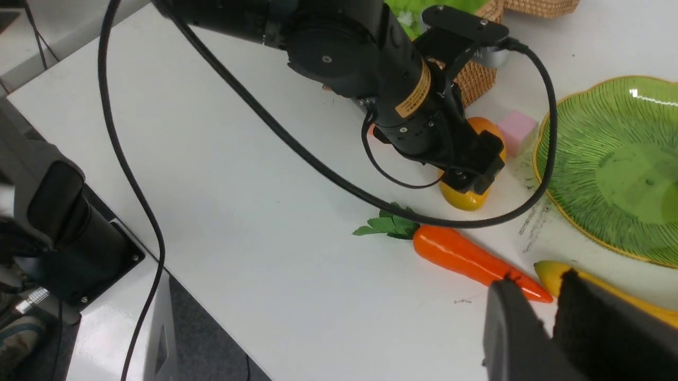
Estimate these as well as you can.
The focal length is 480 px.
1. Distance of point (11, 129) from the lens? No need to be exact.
Its depth is about 0.42m.
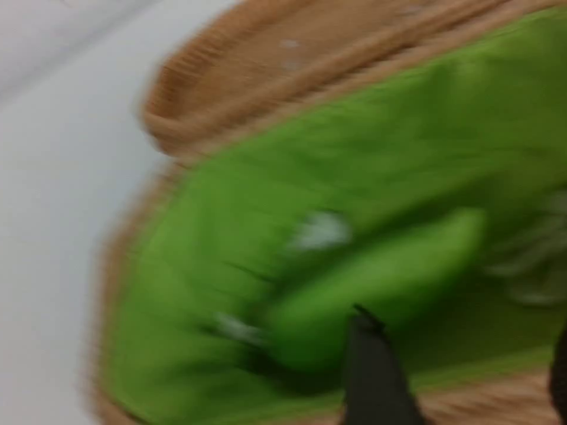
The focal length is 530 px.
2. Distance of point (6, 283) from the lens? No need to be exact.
Its depth is about 0.40m.
